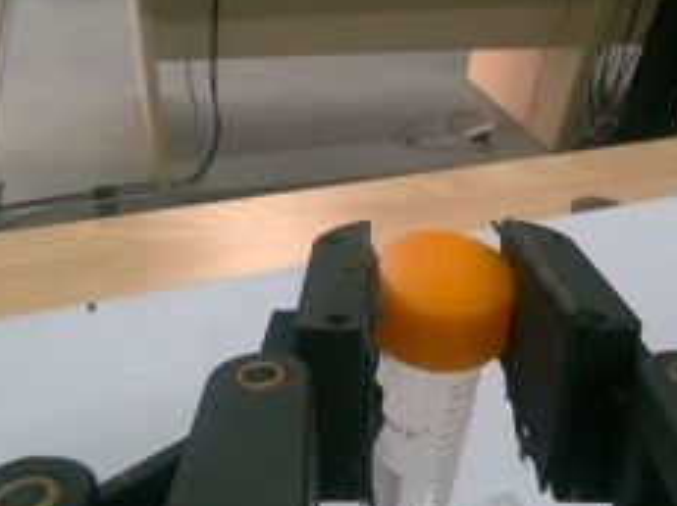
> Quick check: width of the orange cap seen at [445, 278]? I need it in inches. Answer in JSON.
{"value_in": 0.8}
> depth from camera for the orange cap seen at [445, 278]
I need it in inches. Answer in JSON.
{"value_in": 3.9}
